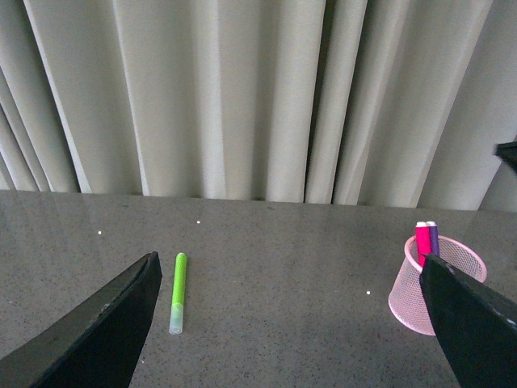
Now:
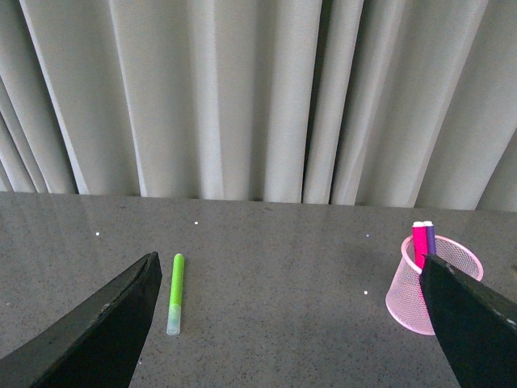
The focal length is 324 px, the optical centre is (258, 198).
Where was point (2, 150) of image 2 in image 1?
[4, 149]
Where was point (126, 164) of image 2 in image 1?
[128, 163]
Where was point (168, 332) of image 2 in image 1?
[170, 331]
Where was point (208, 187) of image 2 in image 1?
[211, 187]
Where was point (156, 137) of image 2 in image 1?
[158, 136]
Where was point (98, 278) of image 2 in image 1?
[101, 277]
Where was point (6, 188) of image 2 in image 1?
[8, 187]
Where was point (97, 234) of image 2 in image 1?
[99, 232]
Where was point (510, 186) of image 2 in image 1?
[513, 187]
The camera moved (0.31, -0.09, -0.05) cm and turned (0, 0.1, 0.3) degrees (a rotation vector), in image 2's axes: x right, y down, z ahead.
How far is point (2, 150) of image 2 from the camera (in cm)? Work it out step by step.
Match in image 1: (4, 149)
Lens distortion: small
Without the rotation = (4, 149) rotated by (0, -0.1, -0.3) degrees = (3, 150)
Disparity in x = 3 − 2 = 1 px, too small to triangulate
Depth ≈ 60.1 cm
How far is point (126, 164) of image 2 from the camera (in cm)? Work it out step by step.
Match in image 1: (128, 163)
Lens distortion: small
Without the rotation = (128, 163) rotated by (0, -0.1, -0.3) degrees = (127, 164)
Disparity in x = 127 − 126 = 1 px, too small to triangulate
Depth ≈ 67.0 cm
